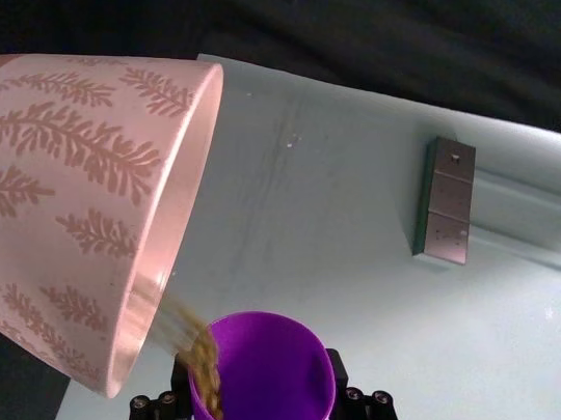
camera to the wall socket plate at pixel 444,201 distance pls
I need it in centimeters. 80.0 centimeters
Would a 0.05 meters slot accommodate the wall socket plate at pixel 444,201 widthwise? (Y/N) N
